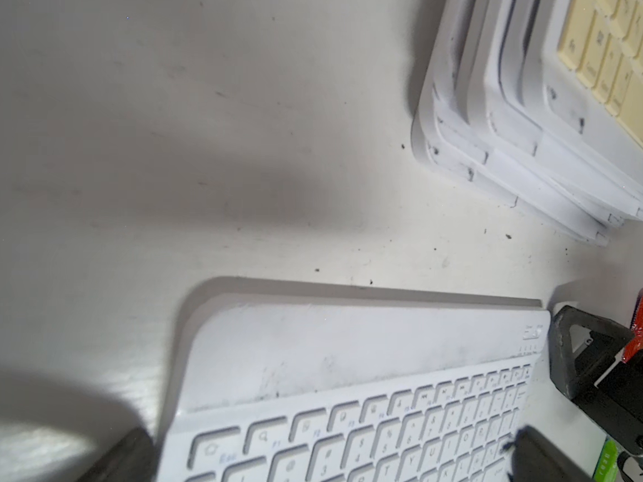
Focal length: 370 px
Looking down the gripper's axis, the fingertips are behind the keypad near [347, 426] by 2.9cm.
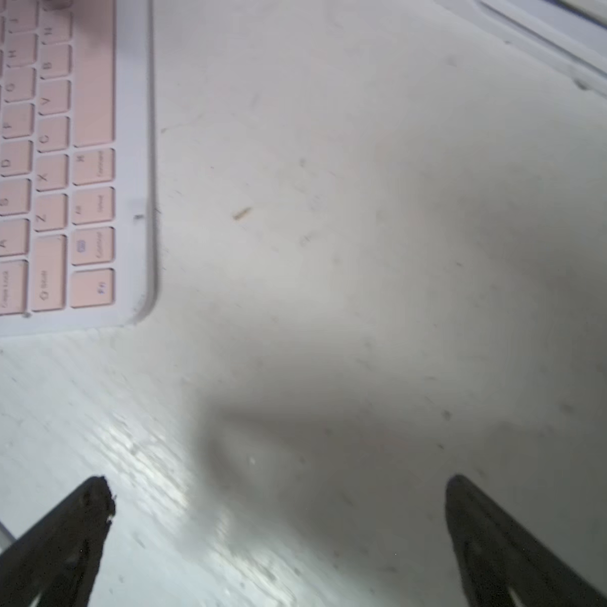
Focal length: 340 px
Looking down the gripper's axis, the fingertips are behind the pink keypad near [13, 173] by 9.5cm.
